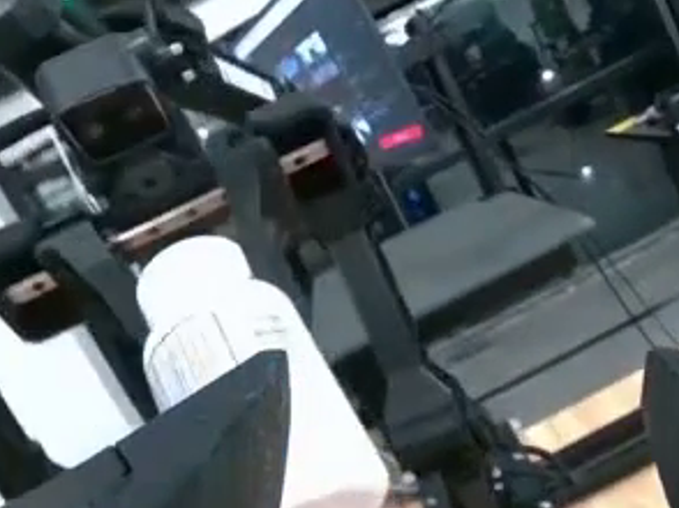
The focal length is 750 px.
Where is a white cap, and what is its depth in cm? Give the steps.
Position in the image: (199, 264)
Opposite edges: (139, 301), (237, 246)
Span in the image = √((237 − 139)² + (301 − 246)²) = 112 px
Real span ≈ 4.6 cm
Depth = focal length × real span ÷ span in the image = 750 × 4.6 ÷ 112 = 30.8 cm
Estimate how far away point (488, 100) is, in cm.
367.2
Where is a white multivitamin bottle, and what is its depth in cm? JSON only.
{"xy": [220, 315], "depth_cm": 27.8}
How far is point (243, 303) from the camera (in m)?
0.286
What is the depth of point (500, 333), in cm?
382.2
